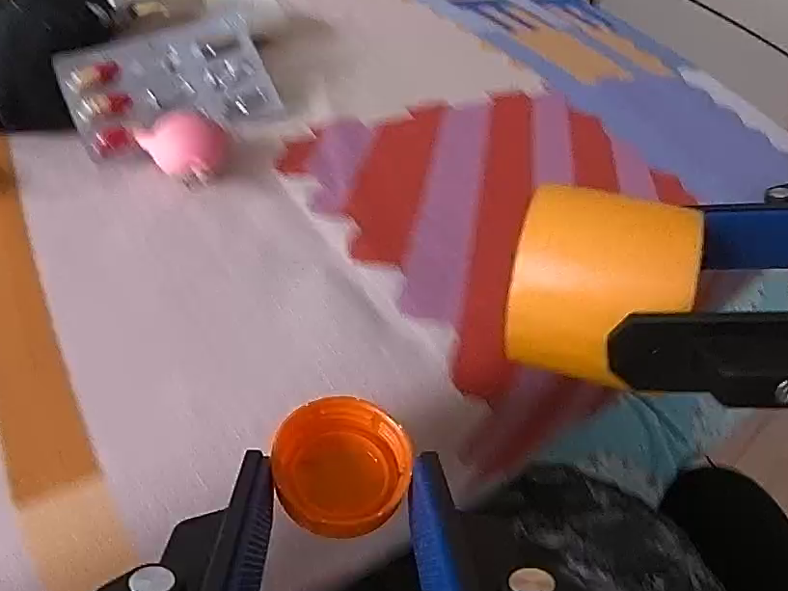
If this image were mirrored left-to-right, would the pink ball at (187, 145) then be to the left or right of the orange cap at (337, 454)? Right
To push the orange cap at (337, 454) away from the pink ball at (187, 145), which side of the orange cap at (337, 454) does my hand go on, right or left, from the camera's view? Left
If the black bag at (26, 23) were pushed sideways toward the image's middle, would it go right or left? Right
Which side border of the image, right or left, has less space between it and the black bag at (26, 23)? Left
